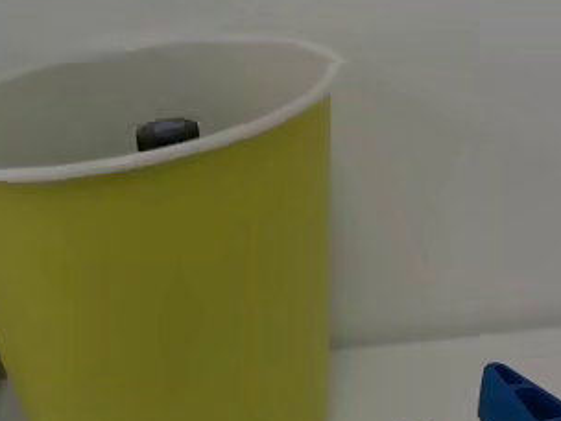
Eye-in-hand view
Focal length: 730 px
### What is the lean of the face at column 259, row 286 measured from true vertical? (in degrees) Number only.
7

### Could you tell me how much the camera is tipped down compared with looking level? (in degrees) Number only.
25

